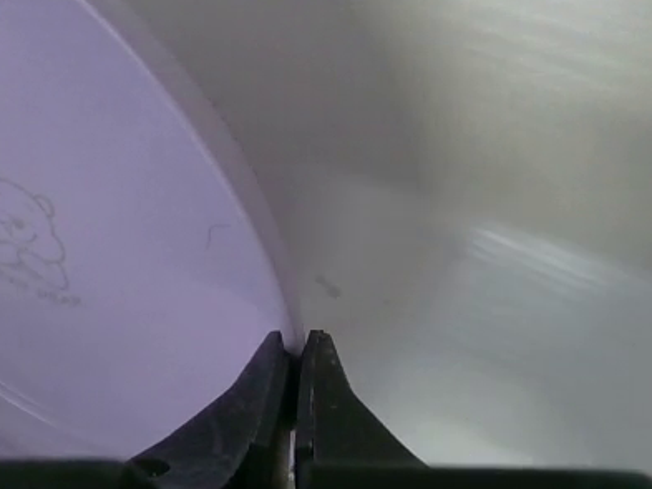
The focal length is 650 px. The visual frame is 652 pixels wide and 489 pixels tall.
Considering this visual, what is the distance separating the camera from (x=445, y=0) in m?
0.16

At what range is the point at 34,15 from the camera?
0.13 m

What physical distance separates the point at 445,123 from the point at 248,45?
63mm

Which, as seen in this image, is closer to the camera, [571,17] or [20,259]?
[571,17]

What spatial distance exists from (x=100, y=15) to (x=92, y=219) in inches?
2.27

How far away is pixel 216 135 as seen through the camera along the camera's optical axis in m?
0.12

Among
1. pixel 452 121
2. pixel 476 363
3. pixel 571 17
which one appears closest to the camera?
pixel 571 17

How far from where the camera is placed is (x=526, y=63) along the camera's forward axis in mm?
157

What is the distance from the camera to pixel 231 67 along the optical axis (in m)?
0.20

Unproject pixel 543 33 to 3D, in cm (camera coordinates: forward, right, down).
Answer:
(15.3, 5.1, -4.9)

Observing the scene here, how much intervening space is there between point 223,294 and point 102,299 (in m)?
0.04

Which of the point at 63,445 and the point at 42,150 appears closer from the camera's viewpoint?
the point at 42,150

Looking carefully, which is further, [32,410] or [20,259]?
[32,410]

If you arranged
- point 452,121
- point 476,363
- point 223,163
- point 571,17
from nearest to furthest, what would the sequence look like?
point 223,163, point 571,17, point 452,121, point 476,363

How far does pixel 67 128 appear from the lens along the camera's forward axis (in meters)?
0.14

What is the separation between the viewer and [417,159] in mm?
180

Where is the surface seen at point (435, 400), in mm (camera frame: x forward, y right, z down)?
(207, 35, 50)

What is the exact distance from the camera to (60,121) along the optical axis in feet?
0.47

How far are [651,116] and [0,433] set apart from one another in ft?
0.70

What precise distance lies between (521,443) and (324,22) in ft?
0.45

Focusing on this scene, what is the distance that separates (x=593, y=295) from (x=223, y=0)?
0.13 metres

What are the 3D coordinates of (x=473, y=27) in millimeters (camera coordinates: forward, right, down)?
(160, 36, -53)

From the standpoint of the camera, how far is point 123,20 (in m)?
0.12
